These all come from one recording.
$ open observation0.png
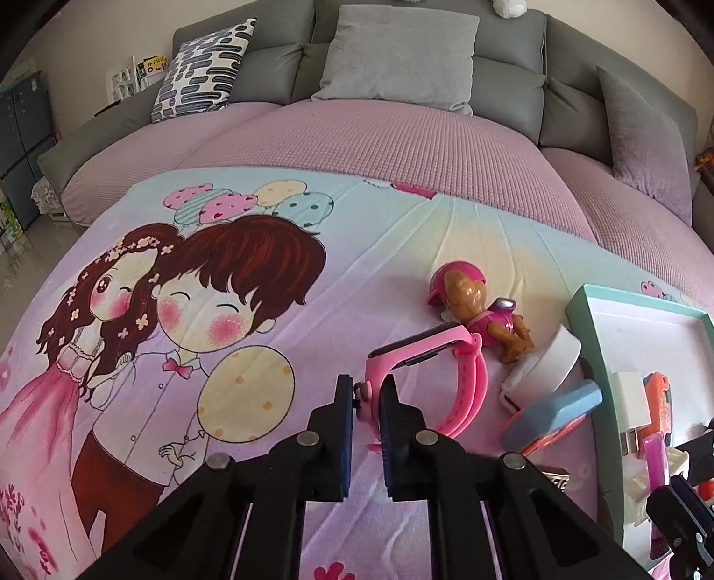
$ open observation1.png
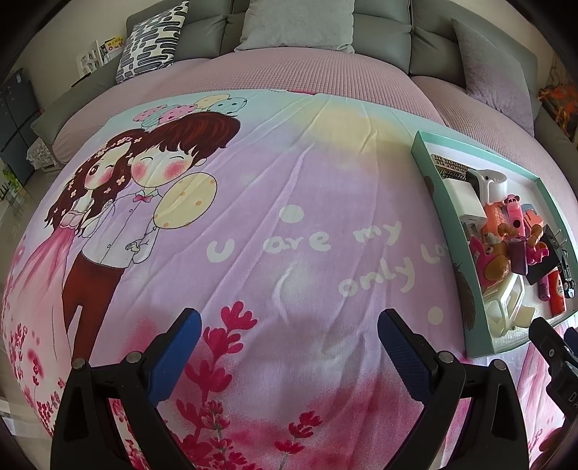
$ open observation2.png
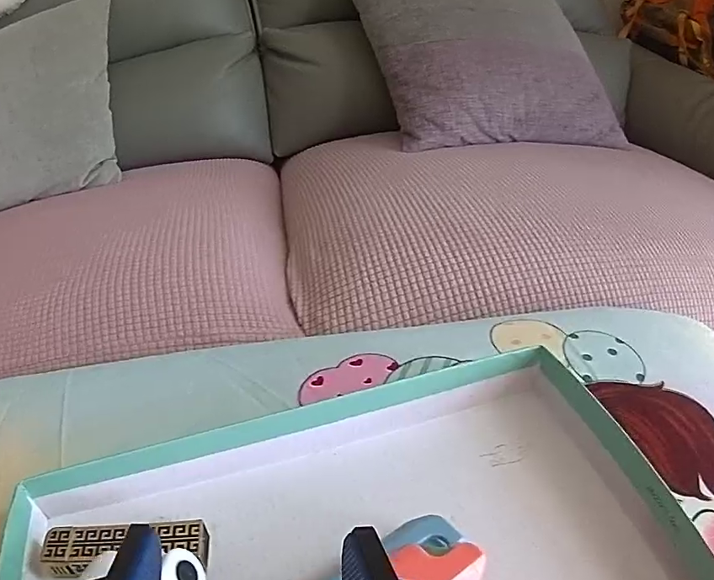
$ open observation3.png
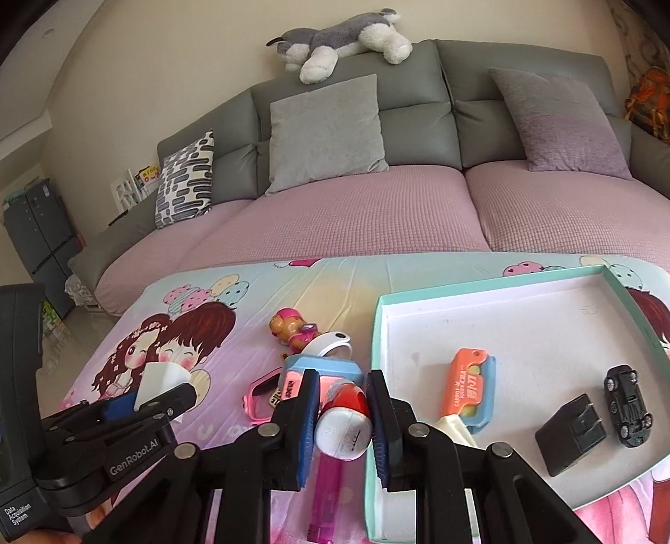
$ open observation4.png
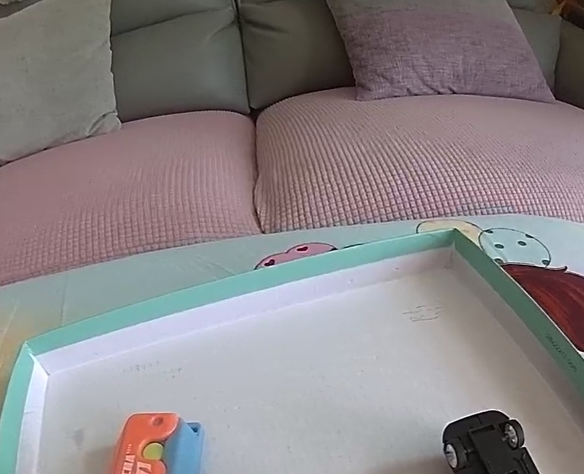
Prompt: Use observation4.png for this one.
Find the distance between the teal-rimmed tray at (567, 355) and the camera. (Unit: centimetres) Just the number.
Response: 19

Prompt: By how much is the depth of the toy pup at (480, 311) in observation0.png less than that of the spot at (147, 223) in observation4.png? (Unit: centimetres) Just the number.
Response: 26

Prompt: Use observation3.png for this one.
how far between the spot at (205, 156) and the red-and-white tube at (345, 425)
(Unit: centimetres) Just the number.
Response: 123

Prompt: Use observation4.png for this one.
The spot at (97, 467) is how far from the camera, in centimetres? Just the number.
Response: 18

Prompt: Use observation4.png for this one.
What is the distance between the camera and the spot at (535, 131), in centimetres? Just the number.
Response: 57

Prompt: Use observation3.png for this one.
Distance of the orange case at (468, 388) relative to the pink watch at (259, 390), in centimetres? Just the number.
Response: 19

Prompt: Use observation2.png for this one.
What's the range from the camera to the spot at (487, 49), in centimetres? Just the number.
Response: 73

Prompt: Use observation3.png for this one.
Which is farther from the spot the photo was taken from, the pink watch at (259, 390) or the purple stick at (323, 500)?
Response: pink watch

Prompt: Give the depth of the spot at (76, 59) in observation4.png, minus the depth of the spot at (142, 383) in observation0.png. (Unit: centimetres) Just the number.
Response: 57

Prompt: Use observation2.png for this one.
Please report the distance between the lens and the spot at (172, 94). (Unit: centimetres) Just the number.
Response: 80

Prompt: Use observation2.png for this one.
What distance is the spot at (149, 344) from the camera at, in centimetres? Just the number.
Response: 38

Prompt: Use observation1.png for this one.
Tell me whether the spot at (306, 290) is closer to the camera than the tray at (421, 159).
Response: yes

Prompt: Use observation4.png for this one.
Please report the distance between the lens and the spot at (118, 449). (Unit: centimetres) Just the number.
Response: 17

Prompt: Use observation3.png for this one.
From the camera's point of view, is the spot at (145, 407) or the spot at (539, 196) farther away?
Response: spot at (539, 196)

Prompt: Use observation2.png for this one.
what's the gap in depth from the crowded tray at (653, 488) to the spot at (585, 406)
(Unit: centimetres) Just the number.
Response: 5

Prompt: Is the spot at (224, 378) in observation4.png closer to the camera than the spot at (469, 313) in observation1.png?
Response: no

